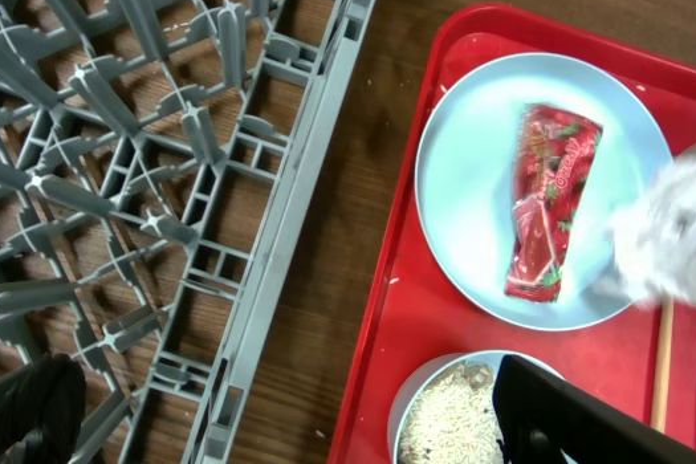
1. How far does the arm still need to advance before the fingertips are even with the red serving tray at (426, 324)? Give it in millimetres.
158
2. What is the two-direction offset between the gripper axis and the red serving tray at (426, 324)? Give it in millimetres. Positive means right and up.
(92, -113)
